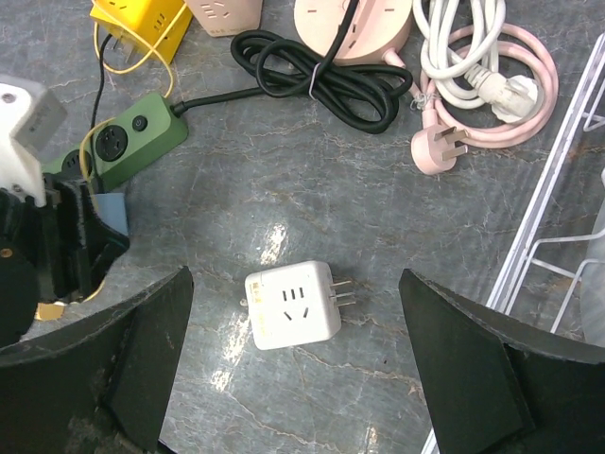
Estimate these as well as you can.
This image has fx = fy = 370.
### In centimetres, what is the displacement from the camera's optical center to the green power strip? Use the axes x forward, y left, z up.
(34.8, 14.4, 9.2)

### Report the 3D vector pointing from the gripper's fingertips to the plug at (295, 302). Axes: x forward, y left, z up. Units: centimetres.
(11.3, 0.2, -3.2)

